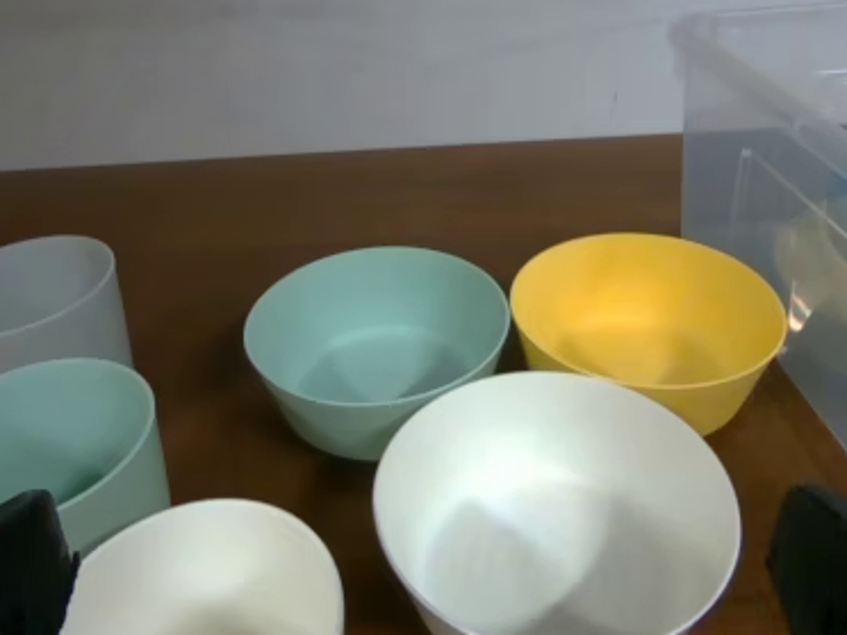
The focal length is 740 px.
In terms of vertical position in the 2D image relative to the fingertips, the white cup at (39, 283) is further up.
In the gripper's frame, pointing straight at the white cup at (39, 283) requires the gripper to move down.
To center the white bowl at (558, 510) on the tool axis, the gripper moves 5.0 cm to the right and 13.6 cm down.
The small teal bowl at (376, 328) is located 29.9 cm from the end effector's fingertips.
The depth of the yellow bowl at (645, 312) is 39.0 cm.
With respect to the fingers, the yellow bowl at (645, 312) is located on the right.
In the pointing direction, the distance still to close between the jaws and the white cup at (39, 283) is 23.0 cm.
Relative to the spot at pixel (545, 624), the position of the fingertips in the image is higher.
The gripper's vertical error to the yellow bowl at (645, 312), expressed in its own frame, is 12.2 cm down.
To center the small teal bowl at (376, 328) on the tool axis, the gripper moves 2.8 cm to the left and 13.1 cm down.
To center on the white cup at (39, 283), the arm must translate left.
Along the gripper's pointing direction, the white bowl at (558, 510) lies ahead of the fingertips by 14.2 cm.
